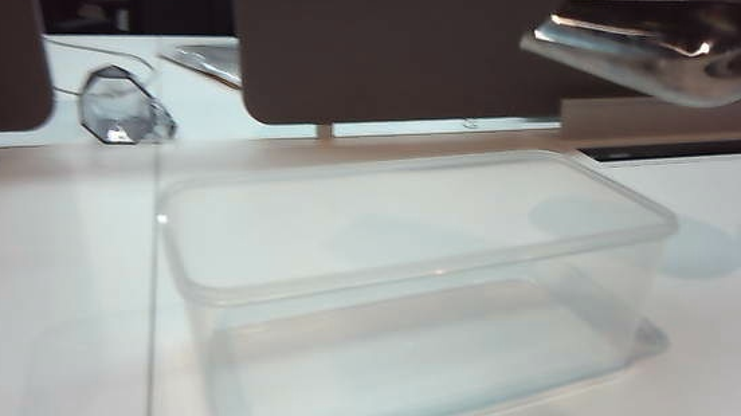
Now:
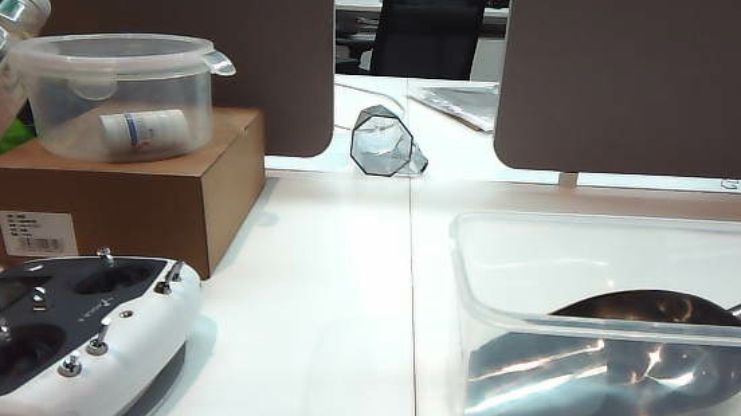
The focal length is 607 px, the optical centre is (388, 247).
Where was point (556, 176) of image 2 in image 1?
[313, 129]
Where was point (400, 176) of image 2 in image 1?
[146, 142]
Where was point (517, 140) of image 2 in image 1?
[267, 96]
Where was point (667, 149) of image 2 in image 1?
[411, 94]
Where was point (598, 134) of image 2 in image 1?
[345, 84]
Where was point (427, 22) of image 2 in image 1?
out of view
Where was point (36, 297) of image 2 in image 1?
out of view
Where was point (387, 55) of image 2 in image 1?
[145, 14]
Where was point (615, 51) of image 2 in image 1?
out of view
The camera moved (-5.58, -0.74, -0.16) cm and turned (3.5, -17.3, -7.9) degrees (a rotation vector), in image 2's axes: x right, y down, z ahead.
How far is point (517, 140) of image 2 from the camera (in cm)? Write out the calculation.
In image 1: (267, 96)
Lens distortion: small
With the camera's turn undone = (267, 96) rotated by (-3.5, 17.3, 7.9) degrees = (471, 134)
Disparity in x = 471 - 517 = -46 px
Pixels from centre = 471 - 388 = 83 px
Depth = (focal length * move right - pixels from centre * move ahead) / disparity = (607 * (-5.58) - 83 * (-0.16)) / (-46) = (-3387.06 - (-13.28)) / (-46) = -3373.78 / (-46) = 73.3 cm
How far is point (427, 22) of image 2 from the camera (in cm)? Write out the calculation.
In image 1: out of view, so can't triangulate
Depth by eye ≈ 225.9 cm
